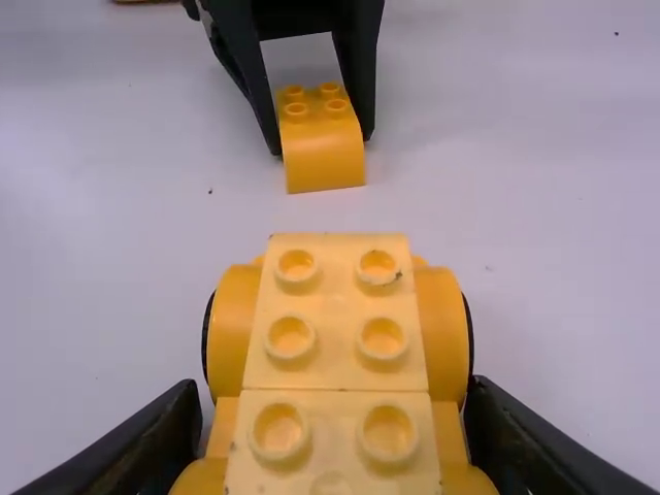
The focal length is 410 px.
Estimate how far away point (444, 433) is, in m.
0.078
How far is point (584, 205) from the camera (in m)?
0.156
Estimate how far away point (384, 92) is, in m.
0.221
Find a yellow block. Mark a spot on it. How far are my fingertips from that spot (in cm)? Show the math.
Where the fingertips would meet: pixel (334, 400), depth ~ 9.5 cm
Yellow block: pixel (320, 124), depth ~ 16.0 cm
Ahead = object depth - fingertip depth = 16.0 - 9.5 = 6.5 cm
Right of the fingertips ~ -0.5 cm
Down from the fingertips ~ -8.6 cm
Total distance = sqrt(ahead**2 + right**2 + down**2) = sqrt(6.5**2 + (-0.5)**2 + (-8.6)**2) = 10.8 cm
